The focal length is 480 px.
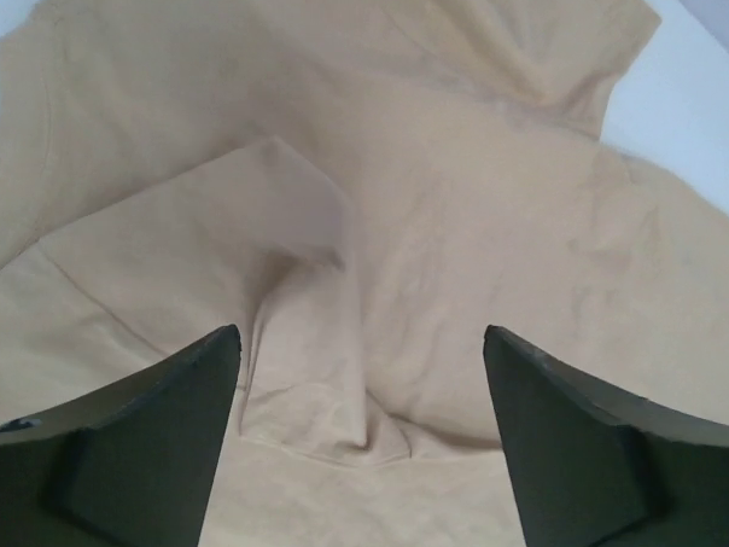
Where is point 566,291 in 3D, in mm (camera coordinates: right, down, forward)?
(134, 12, 311)

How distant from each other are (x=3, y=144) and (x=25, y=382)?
0.382ft

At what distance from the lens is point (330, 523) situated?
0.287 metres

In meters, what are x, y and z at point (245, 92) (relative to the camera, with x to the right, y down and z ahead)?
(-0.062, -0.094, 0.246)

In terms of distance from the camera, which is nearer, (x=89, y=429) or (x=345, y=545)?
(x=89, y=429)

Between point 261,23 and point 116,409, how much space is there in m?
0.223

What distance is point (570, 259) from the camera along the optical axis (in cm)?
30.9

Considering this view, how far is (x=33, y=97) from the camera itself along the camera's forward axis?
223 millimetres

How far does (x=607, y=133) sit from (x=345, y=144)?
17.4cm

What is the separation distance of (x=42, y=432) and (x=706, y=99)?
15.96 inches

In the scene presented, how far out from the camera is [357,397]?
11.07 inches

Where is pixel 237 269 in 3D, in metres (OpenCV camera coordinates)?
(-0.069, -0.002, 0.256)

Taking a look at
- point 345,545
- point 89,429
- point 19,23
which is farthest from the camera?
point 345,545

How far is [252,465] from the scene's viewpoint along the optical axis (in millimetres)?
270

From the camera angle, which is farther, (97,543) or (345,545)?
(345,545)

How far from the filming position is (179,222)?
0.246 metres

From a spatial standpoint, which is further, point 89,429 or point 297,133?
point 297,133

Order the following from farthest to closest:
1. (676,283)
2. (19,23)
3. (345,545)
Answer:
(676,283) > (345,545) > (19,23)

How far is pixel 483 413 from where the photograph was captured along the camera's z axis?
30.5cm

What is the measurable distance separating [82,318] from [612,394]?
242 millimetres

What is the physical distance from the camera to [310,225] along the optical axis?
26.3cm

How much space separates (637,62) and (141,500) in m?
0.357

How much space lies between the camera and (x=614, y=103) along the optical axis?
30.4 centimetres
